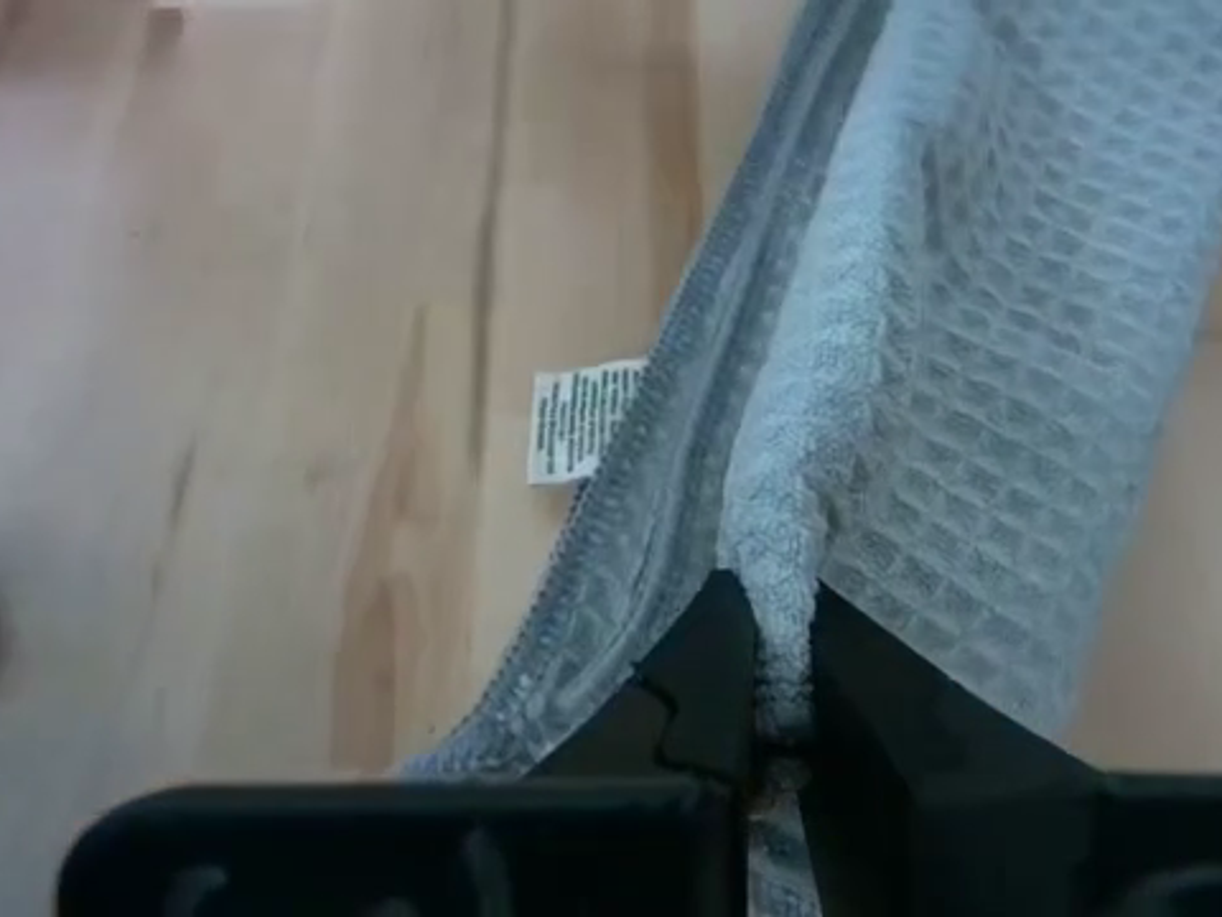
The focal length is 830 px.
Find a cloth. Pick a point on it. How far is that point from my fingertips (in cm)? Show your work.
Where the fingertips would meet: at (763, 611), depth ≈ 11.0 cm
Cloth: at (1004, 370), depth ≈ 14.0 cm
Forward = object depth - fingertip depth = 14.0 - 11.0 = 3.0 cm
Right of the fingertips ≈ 4.4 cm
Down from the fingertips ≈ -3.5 cm
Straight-line distance = √(forward² + right² + down²) = √(3.0² + 4.4² + (-3.5)²) = 6.4 cm
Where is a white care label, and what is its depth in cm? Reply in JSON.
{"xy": [581, 396], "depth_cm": 15.8}
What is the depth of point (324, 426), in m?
0.16
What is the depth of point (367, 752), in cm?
13.5
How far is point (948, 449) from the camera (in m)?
0.13
